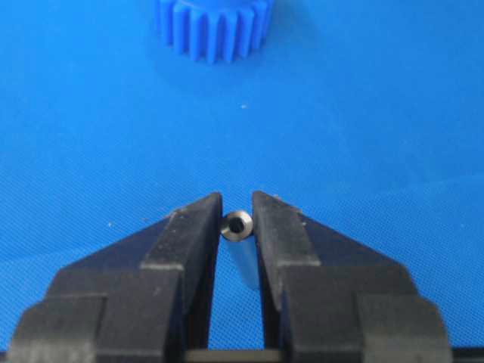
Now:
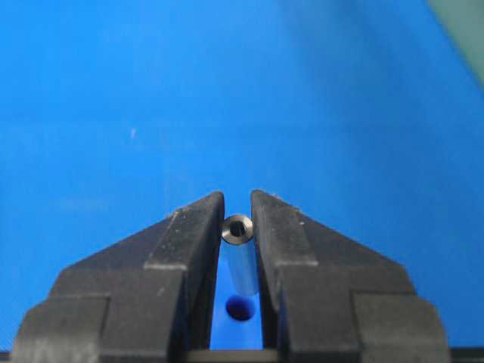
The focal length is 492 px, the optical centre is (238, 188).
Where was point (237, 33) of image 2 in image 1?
out of view
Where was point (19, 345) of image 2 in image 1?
on the gripper
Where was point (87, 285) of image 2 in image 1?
on the gripper
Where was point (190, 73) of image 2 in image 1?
out of view
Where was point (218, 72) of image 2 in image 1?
out of view
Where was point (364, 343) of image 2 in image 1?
on the gripper
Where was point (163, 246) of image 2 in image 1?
on the gripper
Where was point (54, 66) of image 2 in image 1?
out of view
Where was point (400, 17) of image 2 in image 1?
out of view
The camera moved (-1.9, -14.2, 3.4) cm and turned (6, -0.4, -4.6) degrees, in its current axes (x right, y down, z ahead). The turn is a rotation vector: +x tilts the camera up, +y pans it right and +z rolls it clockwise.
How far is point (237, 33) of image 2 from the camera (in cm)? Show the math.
Same point in image 1: out of view, so can't triangulate
Estimated depth ≈ 34.5 cm
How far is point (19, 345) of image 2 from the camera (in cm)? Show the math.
Same point in image 1: it moves with the camera, so can't triangulate
Estimated depth ≈ 6.7 cm
